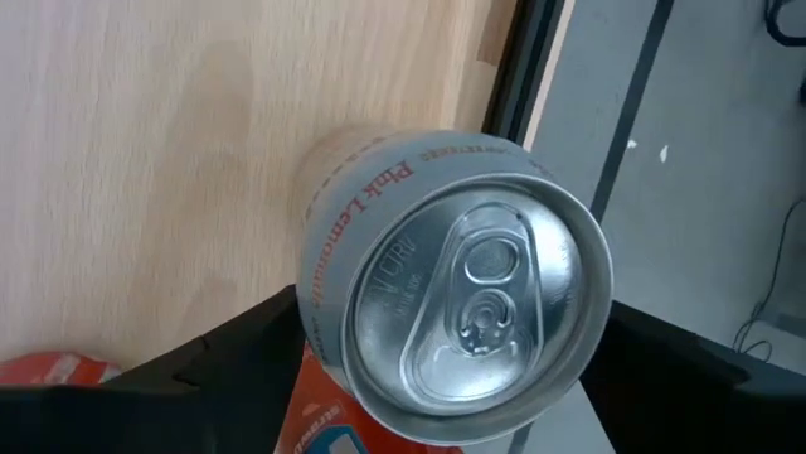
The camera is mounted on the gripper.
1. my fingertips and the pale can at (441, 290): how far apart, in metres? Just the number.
0.03
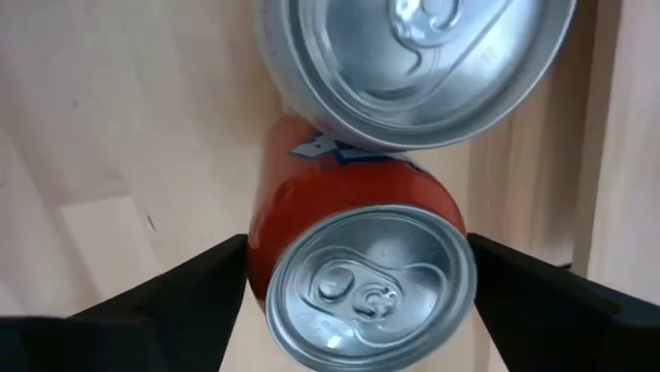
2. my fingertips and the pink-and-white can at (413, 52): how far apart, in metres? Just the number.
0.06
